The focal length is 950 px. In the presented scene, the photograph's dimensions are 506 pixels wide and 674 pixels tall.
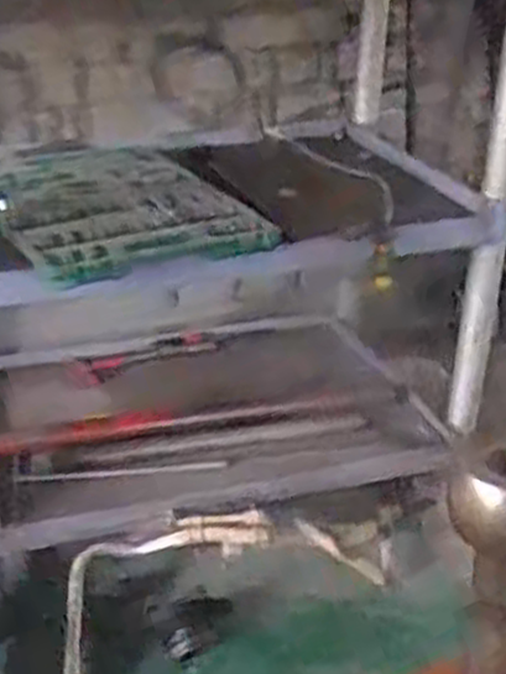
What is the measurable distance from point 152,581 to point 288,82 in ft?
2.685

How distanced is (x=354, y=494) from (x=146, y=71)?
692mm

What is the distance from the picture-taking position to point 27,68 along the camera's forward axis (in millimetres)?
1346

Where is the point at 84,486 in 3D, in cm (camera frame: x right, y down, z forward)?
(-21.0, 18.7, 117.9)

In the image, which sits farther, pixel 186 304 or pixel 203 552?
pixel 186 304

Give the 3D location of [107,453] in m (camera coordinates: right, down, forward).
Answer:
(-0.187, 0.149, 1.212)

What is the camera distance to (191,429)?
125.2 cm

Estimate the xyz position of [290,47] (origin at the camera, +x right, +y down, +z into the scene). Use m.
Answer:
(0.057, -0.449, 1.489)

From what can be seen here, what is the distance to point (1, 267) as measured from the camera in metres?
0.974

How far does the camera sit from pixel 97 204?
1.090 metres

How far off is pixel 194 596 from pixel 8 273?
0.453 metres

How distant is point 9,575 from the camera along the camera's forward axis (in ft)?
3.840

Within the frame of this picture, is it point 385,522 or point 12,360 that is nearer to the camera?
point 385,522

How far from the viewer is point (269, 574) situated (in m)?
1.157

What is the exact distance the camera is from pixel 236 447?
4.105 ft

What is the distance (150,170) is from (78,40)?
12.11 inches

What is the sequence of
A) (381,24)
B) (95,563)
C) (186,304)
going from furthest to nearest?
1. (186,304)
2. (381,24)
3. (95,563)

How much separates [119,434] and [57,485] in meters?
0.104

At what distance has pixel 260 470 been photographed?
1.233m

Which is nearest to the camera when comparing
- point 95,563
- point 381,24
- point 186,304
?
point 95,563

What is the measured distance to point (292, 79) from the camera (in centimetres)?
152.4

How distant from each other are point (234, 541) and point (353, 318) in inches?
22.11

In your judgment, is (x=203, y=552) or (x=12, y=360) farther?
(x=12, y=360)
